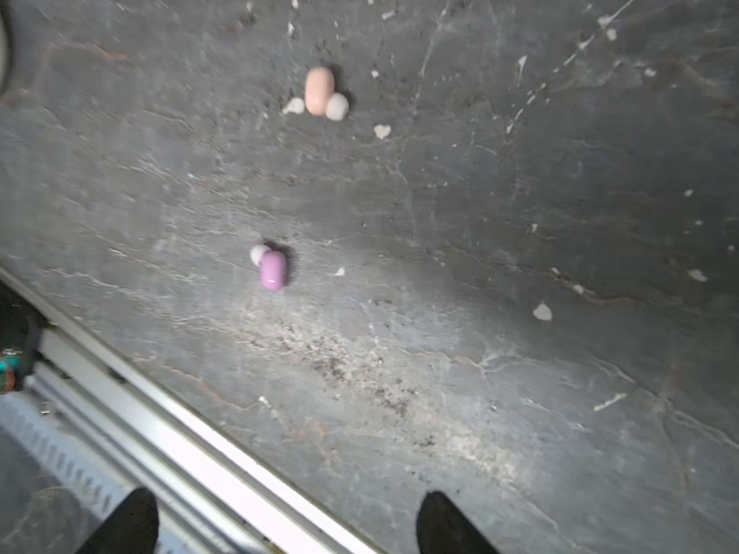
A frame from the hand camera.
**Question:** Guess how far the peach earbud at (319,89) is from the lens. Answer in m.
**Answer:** about 0.200 m

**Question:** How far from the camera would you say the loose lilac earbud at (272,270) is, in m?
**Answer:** about 0.212 m

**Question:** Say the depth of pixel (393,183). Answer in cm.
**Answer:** about 20.9 cm

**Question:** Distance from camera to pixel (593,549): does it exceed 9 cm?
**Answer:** yes

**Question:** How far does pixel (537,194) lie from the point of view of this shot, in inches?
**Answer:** about 7.8 in

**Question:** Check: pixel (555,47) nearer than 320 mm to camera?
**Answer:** yes

